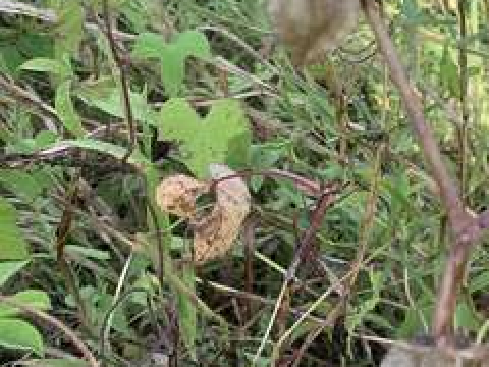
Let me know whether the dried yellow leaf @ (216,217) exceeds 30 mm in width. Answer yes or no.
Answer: no
